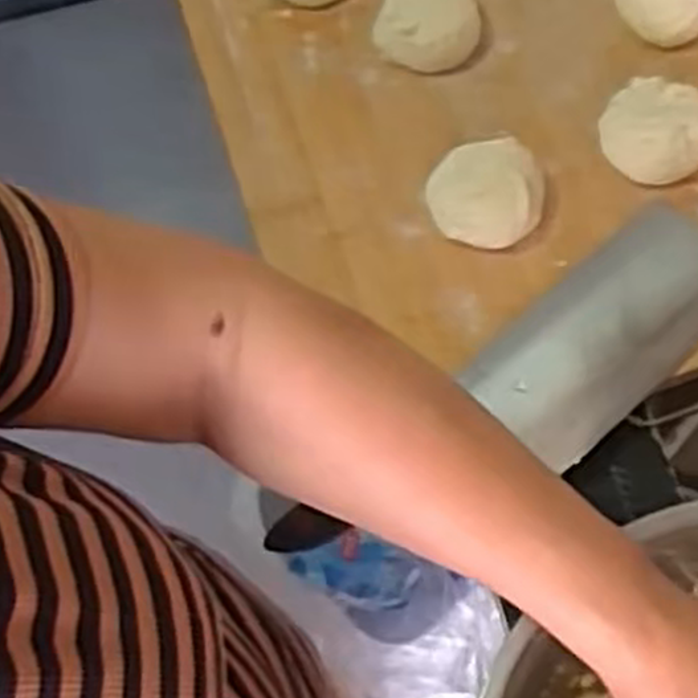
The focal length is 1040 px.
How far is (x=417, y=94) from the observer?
25.64 inches

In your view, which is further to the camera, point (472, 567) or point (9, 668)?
point (472, 567)

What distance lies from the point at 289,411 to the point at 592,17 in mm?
418

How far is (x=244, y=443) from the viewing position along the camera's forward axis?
37.7cm

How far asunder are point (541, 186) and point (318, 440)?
0.918 ft

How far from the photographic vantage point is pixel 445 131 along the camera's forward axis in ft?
2.09

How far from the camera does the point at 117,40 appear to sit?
1.67m

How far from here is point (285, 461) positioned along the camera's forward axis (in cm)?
37.6

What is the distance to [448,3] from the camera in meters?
0.63

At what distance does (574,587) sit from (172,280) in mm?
173

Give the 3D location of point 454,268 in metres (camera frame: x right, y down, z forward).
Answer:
(0.062, -0.047, 0.598)

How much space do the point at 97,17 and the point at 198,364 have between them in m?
1.46

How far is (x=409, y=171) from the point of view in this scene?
620 millimetres

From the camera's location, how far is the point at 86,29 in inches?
65.64

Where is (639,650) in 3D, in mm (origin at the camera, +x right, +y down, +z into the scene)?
(100, 103, 352)

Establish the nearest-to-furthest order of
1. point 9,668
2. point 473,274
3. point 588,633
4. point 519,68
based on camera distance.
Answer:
point 9,668, point 588,633, point 473,274, point 519,68

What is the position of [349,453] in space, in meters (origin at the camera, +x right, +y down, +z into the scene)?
(0.000, 0.037, 0.367)

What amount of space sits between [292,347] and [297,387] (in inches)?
0.55

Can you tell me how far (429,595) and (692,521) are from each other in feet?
0.64

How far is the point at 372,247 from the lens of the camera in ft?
2.00

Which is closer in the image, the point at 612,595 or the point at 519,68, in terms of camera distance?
the point at 612,595

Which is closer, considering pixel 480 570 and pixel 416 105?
pixel 480 570

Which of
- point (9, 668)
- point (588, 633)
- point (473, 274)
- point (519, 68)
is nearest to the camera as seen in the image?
point (9, 668)
